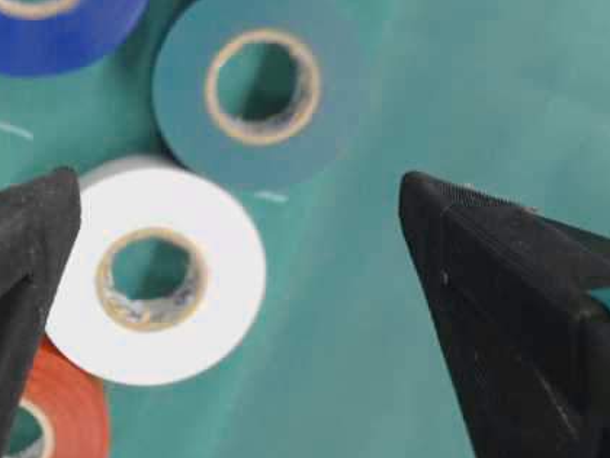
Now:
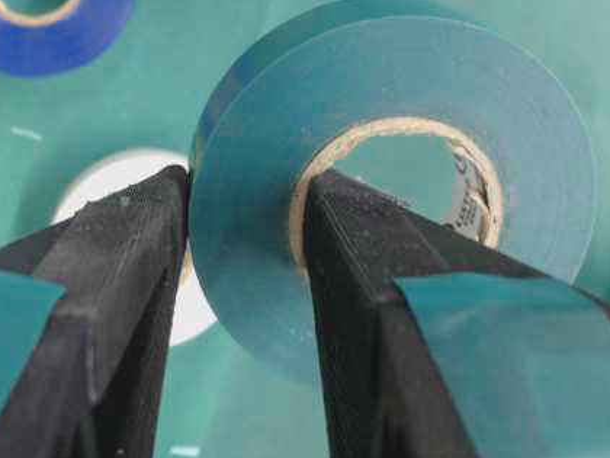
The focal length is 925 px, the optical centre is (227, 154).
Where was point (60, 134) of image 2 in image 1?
[51, 138]
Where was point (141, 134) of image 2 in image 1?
[145, 145]
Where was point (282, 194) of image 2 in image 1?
moved
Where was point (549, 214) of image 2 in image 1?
out of view
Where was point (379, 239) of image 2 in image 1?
on the gripper
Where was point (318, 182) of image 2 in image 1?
on the gripper
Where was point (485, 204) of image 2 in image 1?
out of view
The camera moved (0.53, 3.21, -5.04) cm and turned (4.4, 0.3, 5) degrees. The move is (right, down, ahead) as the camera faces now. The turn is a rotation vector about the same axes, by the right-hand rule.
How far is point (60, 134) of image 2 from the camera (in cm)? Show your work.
Same point in image 1: (51, 138)
Lens distortion: small
With the camera's turn undone = (51, 138) rotated by (-4.4, -0.3, -5) degrees = (48, 225)
Shift in y = 225 - 134 = 91 px
Pixels from centre = 225 - 154 = 71 px
Depth = (focal length × move down - pixels from centre × move ahead) / shift = (925 × 3.21 - 71 × (-5.04)) / 91 = (2969.25 - (-357.84)) / 91 = 3327.09 / 91 = 36.6 cm
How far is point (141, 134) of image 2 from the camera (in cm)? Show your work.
Same point in image 1: (145, 145)
Lens distortion: small
With the camera's turn undone = (145, 145) rotated by (-4.4, -0.3, -5) degrees = (143, 223)
Shift in y = 223 - 134 = 89 px
Pixels from centre = 223 - 154 = 69 px
Depth = (focal length × move down - pixels from centre × move ahead) / shift = (925 × 3.21 - 69 × (-5.04)) / 89 = (2969.25 - (-347.76)) / 89 = 3317.01 / 89 = 37.3 cm
